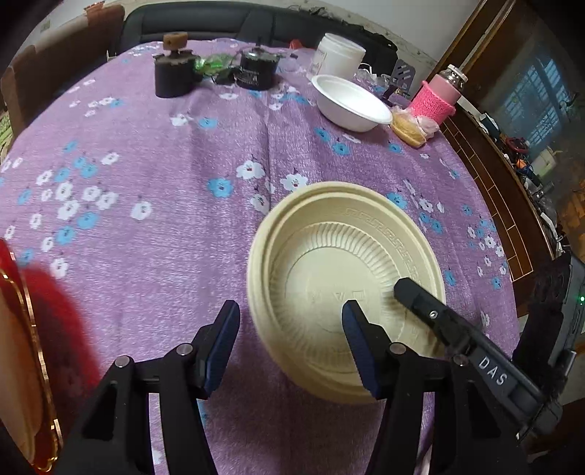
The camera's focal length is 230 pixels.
depth from camera for the surface at (202, 209)
Use a full sentence.
In camera coordinates, the surface at (202, 209) has a depth of 163 mm.
How far does the camera sit from the surface at (195, 196)? Use a full sentence.
The depth of the surface at (195, 196) is 166 mm.
Say how far the surface at (350, 296) is from the surface at (195, 196). Use a full sentence.
The straight-line distance between the surface at (350, 296) and the surface at (195, 196) is 144 mm.
Less than 99 mm between the lens and the surface at (245, 204)?
No.
Work out how far the surface at (250, 215) is from the camera's viewpoint. Use a full sentence.
The surface at (250, 215) appears at a camera distance of 172 mm.
Which has more distance from the camera: the surface at (330, 419) or the surface at (350, 296)? Use a full sentence.
For the surface at (350, 296) versus the surface at (330, 419), the deeper object is the surface at (350, 296).
